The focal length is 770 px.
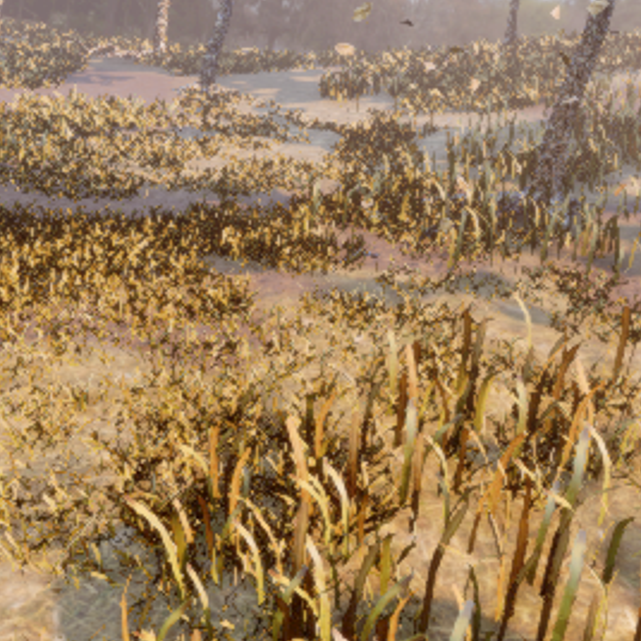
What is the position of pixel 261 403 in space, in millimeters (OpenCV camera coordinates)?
(-727, 986, 8949)

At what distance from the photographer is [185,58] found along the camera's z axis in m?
47.3

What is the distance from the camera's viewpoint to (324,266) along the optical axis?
43.1 ft

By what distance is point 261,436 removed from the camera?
25.2 feet

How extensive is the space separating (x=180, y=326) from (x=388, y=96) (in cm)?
2765

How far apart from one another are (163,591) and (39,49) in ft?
168

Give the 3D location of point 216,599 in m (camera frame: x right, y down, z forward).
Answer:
(-0.85, 2.22, 5.96)

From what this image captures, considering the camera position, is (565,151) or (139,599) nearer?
(139,599)

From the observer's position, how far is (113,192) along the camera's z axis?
17.2 meters

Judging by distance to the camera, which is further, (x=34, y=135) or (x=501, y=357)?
(x=34, y=135)

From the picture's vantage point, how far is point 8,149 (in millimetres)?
20775

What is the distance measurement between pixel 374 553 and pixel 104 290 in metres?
7.97

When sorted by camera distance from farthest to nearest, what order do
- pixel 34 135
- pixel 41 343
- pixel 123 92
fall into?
pixel 123 92 > pixel 34 135 > pixel 41 343

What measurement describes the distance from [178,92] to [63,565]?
111 ft

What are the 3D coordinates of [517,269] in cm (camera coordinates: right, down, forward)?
(343, -88, 1404)

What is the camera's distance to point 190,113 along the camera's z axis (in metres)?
29.2

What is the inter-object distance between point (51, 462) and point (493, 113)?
2618cm

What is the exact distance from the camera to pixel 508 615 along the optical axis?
5.39 m

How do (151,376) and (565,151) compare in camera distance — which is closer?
(151,376)

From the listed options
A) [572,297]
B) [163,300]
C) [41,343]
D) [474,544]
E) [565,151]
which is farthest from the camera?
[565,151]

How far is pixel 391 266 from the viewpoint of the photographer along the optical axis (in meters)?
13.7

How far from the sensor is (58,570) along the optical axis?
597cm

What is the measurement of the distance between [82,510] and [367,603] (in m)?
2.98
